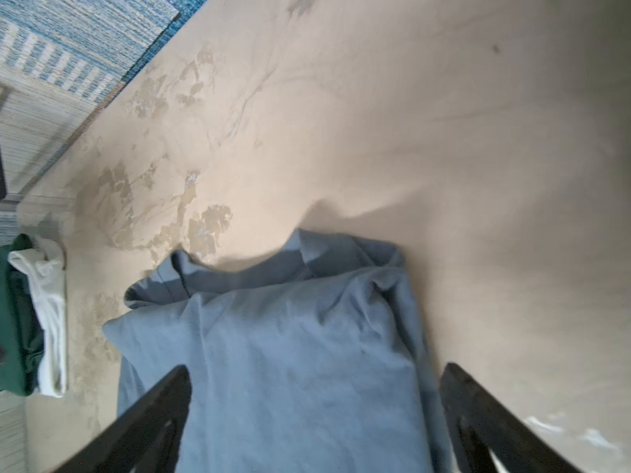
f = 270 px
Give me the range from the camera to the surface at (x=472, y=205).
0.132 m
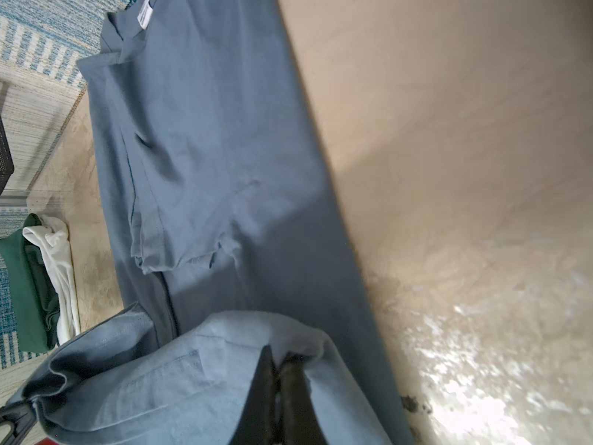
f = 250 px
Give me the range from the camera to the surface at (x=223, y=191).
0.191 m
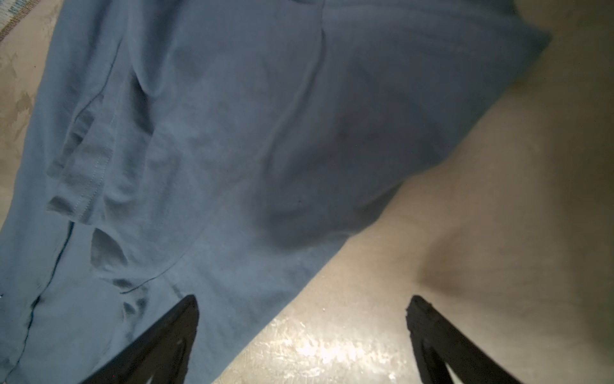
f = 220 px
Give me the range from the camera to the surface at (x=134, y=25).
0.145 m
